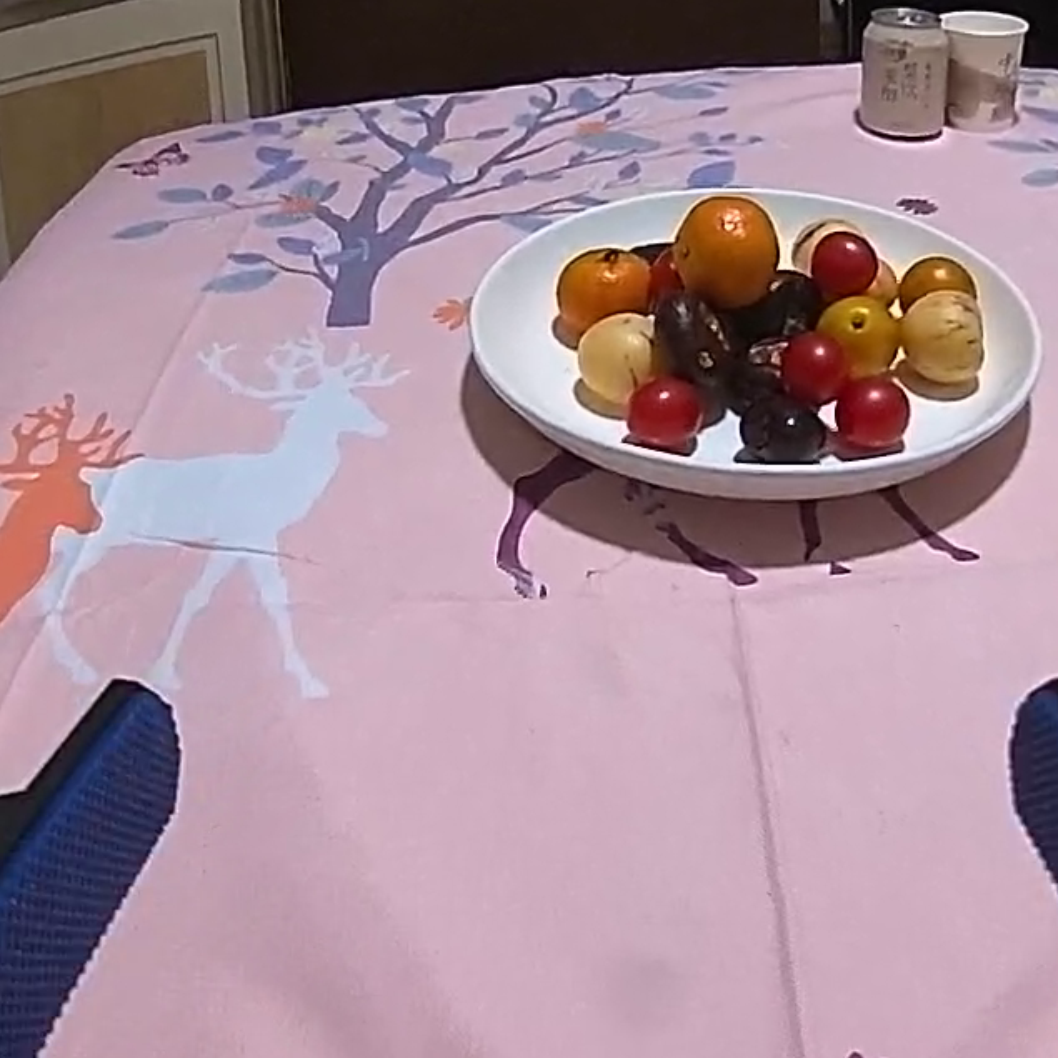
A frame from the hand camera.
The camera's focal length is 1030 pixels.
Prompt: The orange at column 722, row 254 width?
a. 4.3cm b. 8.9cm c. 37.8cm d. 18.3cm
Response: a

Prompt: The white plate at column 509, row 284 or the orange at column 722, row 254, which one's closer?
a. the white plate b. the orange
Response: b

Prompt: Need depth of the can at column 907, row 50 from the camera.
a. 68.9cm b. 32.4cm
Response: a

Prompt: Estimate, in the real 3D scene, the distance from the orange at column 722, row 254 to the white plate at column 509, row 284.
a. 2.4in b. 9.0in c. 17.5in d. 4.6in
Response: d

